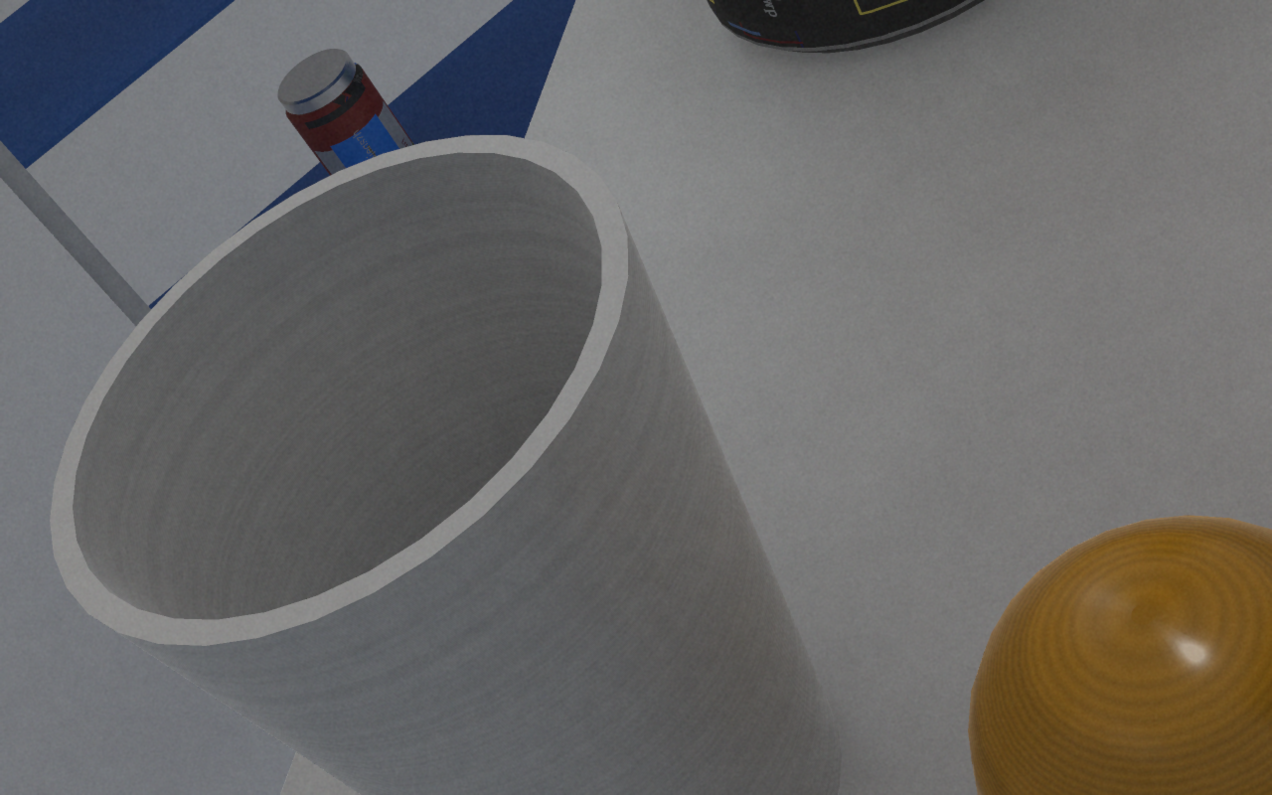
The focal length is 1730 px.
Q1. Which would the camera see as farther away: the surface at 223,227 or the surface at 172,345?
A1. The surface at 223,227

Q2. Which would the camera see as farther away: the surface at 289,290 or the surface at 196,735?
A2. The surface at 196,735

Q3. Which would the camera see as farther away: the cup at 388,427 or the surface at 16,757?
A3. The surface at 16,757

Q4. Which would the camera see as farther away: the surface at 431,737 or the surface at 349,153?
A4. The surface at 349,153

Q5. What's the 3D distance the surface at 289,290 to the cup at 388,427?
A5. 1.0 inches

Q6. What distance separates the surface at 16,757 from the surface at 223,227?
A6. 31.5 inches

